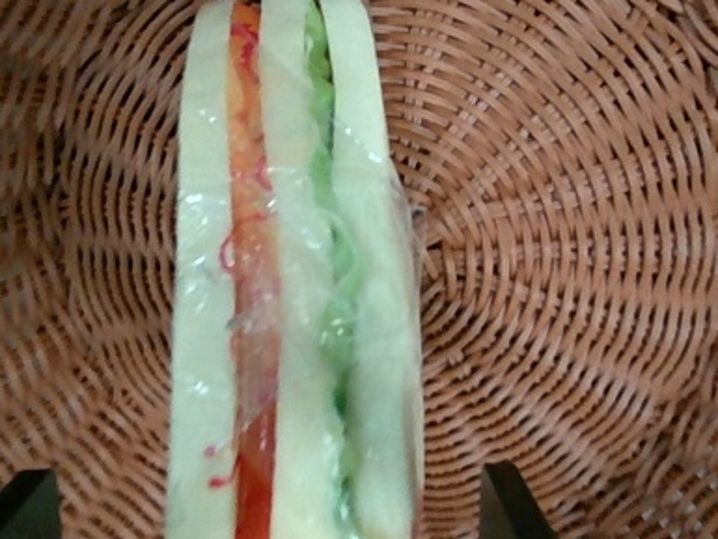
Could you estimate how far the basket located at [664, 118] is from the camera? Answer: 208 mm
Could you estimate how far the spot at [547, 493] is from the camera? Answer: 244 mm
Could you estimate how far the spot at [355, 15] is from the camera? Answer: 186 mm
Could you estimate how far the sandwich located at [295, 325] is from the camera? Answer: 141 mm
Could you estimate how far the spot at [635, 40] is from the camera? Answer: 204 mm
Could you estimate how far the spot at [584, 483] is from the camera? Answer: 241 mm
